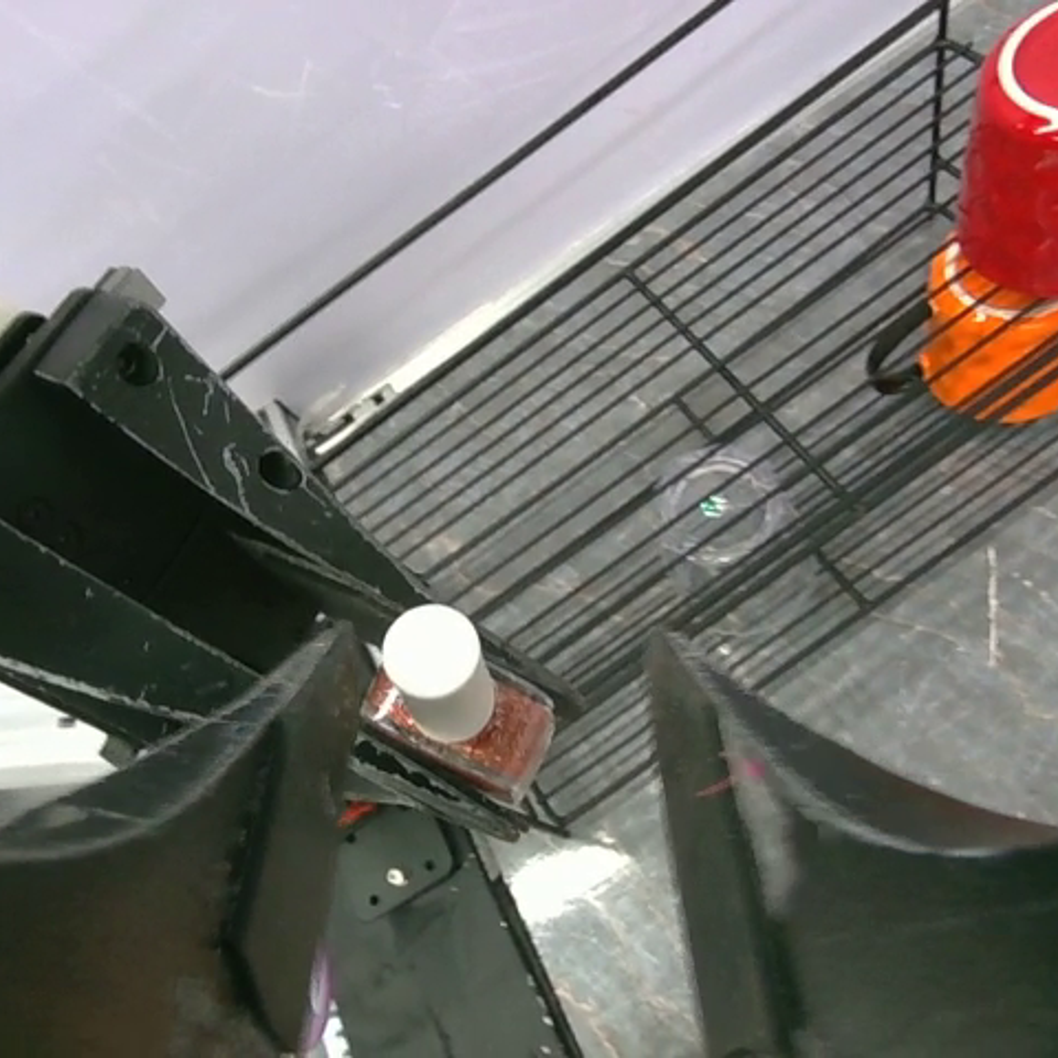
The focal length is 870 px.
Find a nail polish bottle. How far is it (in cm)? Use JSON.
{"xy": [466, 715], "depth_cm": 14.9}
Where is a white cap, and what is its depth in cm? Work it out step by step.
Position in the image: (433, 655)
Endpoints: (398, 688), (484, 659)
Apparent size = √((484 - 398)² + (688 - 659)²) = 91 px
Physical size ≈ 1.4 cm
Distance from the camera = focal length · physical size / apparent size = 870 · 1.4 / 91 = 13.4 cm
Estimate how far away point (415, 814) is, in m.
0.521
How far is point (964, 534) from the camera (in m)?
0.482
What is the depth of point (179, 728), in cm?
16.1
